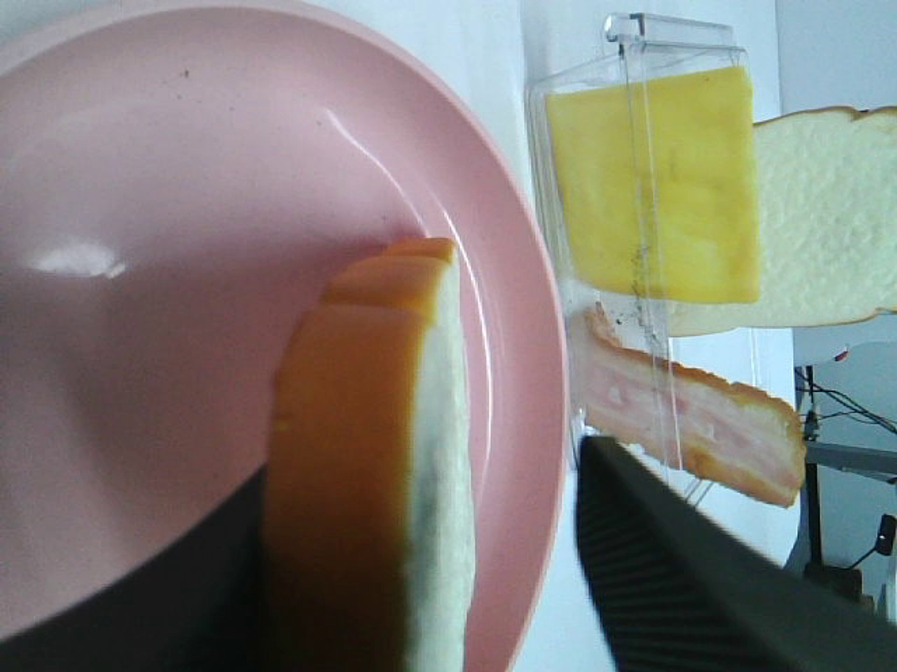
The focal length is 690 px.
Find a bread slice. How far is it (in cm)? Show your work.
Position in the image: (827, 161)
Edges: (782, 118), (782, 325)
Size in pixels = 325 − 118 = 207 px
Actual size ≈ 9.9 cm
Depth = focal length × actual size ÷ size in pixels = 690 × 9.9 ÷ 207 = 33.0 cm
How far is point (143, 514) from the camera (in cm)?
15.3
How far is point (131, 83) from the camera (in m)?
0.140
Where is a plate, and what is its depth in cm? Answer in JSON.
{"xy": [203, 154], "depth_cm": 16.0}
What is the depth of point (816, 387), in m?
3.295
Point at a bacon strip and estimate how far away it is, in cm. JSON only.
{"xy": [739, 433], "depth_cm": 25.4}
